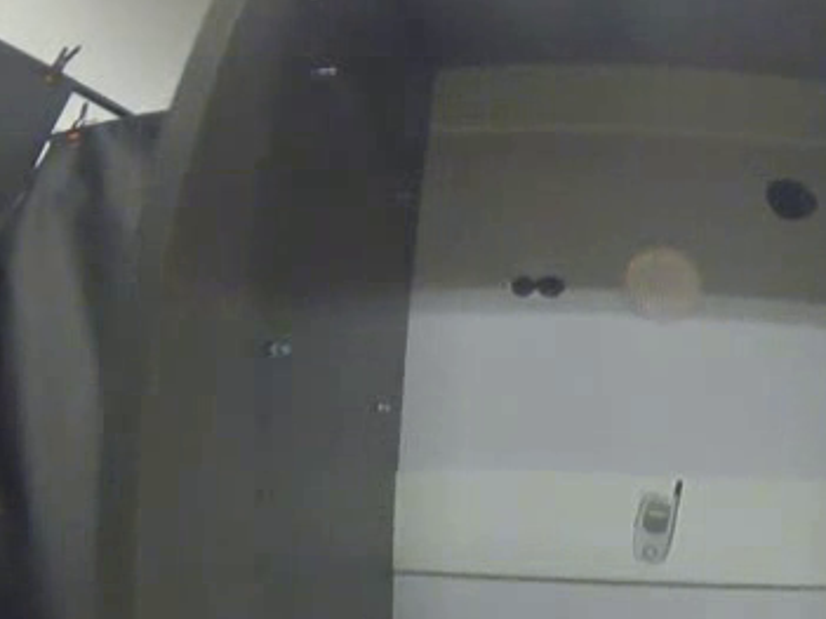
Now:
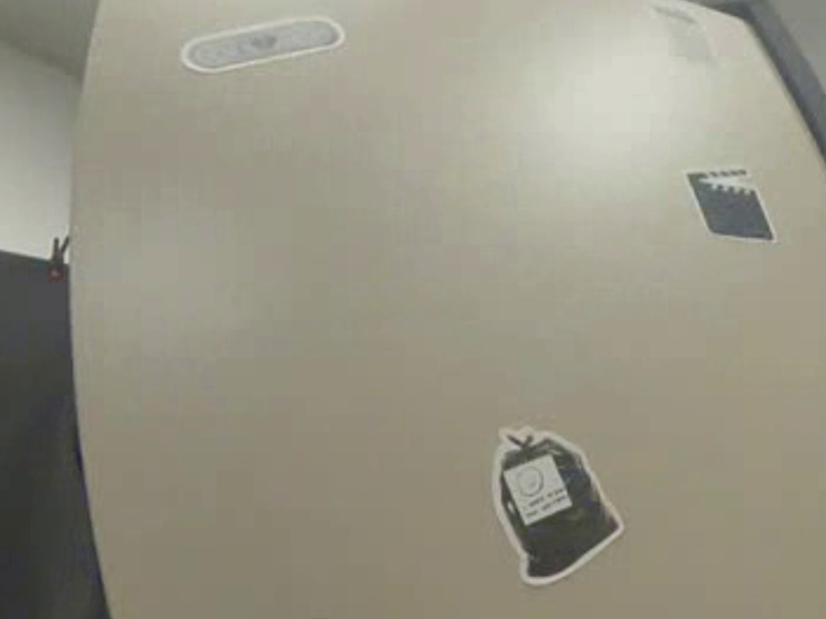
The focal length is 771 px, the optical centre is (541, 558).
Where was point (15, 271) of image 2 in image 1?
[7, 64]
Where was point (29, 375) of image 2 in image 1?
out of view
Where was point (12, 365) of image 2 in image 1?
out of view
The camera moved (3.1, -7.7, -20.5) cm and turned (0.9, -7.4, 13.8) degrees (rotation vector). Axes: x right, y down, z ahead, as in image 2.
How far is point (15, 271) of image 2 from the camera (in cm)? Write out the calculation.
In image 1: (7, 64)
Lens distortion: too large to triangulate
Depth ≈ 103.6 cm
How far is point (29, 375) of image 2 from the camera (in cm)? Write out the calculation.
In image 1: out of view, so can't triangulate
Depth ≈ 103.1 cm
